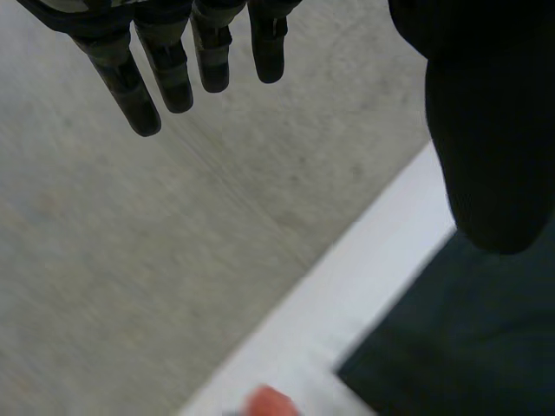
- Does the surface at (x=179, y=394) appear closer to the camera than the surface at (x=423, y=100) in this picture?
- Yes.
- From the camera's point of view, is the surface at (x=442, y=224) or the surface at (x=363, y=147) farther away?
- The surface at (x=363, y=147).
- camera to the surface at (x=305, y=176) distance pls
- 676 millimetres.
